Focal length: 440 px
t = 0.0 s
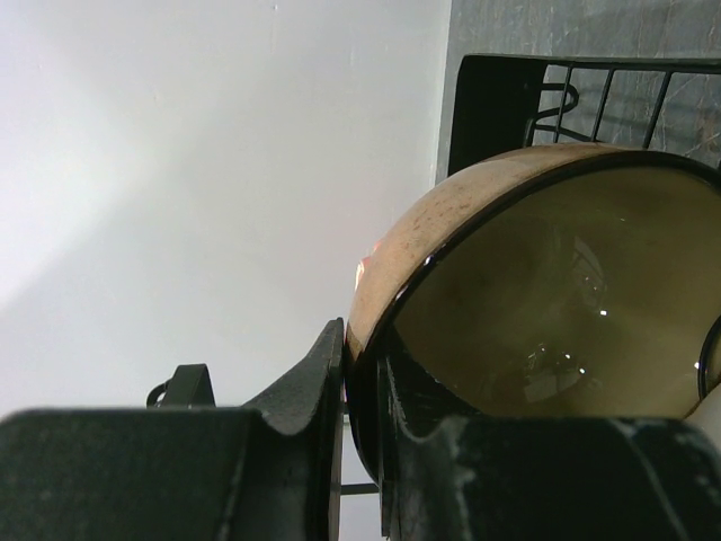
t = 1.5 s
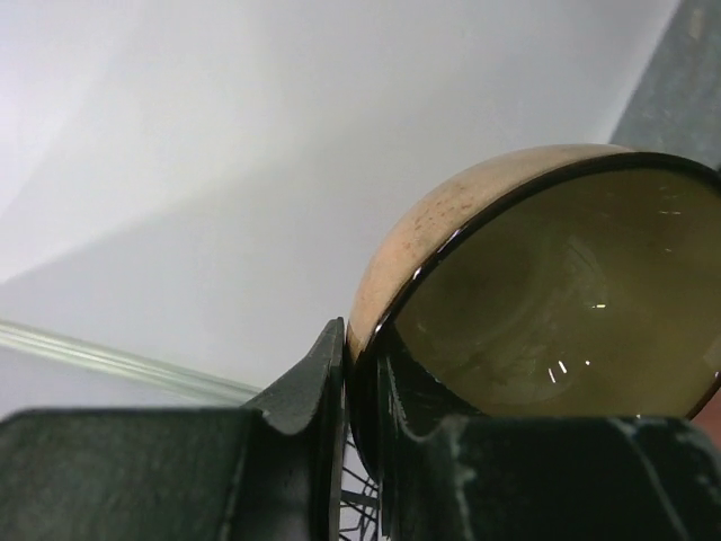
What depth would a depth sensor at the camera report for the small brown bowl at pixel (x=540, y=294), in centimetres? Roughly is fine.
The range from the camera to the small brown bowl at pixel (x=540, y=294) is 18 cm.
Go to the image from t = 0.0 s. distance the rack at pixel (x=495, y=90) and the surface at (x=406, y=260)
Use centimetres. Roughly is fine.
The real-world distance between the rack at pixel (x=495, y=90) and the surface at (x=406, y=260) is approximately 18 cm.
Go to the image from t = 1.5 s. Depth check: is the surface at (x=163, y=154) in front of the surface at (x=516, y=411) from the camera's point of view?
no
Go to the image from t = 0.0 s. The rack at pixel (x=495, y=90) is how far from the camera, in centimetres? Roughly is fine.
From the look of it, the rack at pixel (x=495, y=90) is 24 cm from the camera.
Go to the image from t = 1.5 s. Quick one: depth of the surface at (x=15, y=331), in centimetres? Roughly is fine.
The surface at (x=15, y=331) is at a depth of 72 cm.
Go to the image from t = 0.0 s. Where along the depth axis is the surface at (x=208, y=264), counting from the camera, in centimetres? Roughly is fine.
Seen from the camera, the surface at (x=208, y=264) lies at a depth of 63 cm.
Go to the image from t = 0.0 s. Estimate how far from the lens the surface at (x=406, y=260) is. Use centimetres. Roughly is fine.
Seen from the camera, the surface at (x=406, y=260) lies at a depth of 11 cm.
